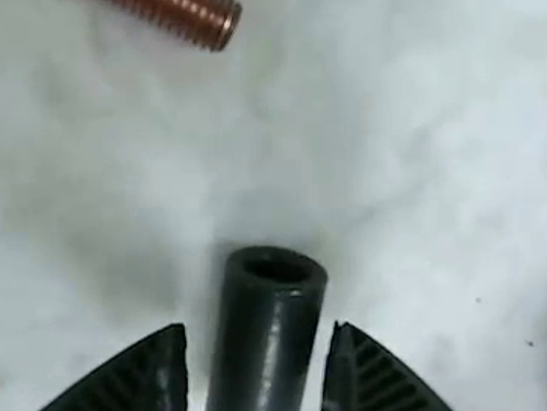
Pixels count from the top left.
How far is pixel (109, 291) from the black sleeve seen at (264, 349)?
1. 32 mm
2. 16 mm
1.
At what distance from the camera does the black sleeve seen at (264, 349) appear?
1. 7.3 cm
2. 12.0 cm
2.
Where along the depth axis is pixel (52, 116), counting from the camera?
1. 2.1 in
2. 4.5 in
2.
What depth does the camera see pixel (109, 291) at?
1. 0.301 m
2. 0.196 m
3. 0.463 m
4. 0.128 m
4.
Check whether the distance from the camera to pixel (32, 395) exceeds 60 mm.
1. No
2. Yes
2.
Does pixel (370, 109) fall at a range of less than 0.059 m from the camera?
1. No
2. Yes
1.
